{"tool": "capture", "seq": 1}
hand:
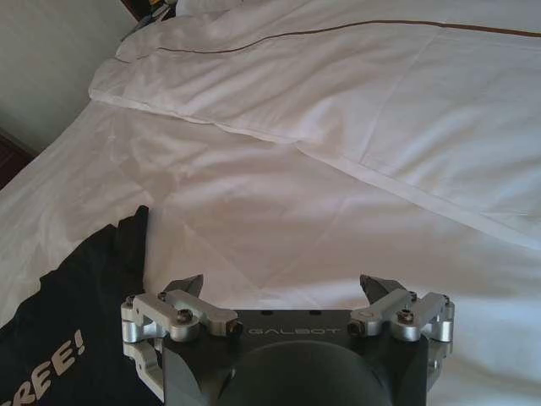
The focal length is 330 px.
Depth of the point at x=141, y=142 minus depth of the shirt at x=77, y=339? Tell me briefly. Roughly 12.4 inches farther from the camera.
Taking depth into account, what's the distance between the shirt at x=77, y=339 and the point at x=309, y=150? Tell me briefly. Roughly 18.6 inches.
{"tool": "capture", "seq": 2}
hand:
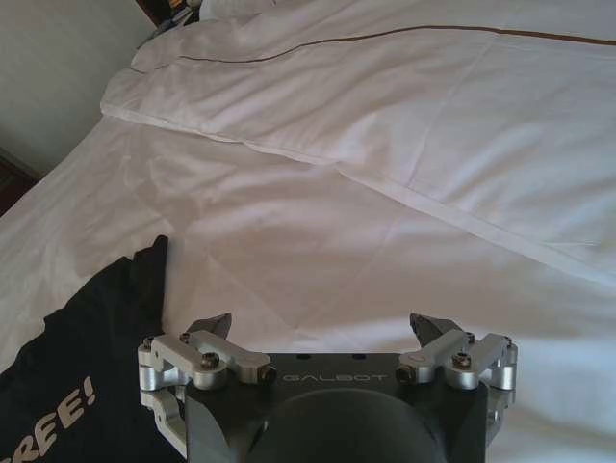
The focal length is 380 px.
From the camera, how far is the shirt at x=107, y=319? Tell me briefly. Close to 22.8 inches.
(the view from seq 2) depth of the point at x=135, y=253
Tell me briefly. It's about 25.6 inches away.
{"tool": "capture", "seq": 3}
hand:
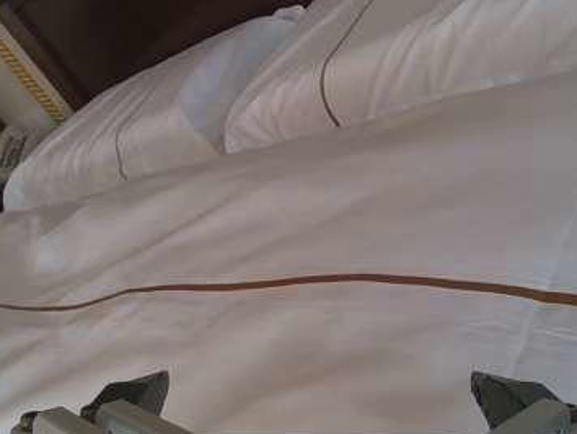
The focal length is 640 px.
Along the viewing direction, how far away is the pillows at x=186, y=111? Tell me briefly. It's about 43.5 inches away.
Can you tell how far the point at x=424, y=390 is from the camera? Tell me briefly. Estimated at 9.8 inches.
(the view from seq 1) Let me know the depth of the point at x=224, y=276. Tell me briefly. Somewhere near 16.9 inches.
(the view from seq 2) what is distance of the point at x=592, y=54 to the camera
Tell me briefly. It's roughly 12.3 inches from the lens.
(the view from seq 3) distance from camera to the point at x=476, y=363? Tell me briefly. 9.6 inches, roughly.
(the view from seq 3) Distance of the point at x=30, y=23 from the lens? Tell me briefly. 67.9 inches from the camera.
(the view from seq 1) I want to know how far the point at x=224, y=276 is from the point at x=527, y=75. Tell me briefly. I get 15.0 inches.
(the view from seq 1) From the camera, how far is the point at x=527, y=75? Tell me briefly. 11.7 inches from the camera.
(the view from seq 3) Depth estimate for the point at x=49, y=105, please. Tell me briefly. 79.1 inches.
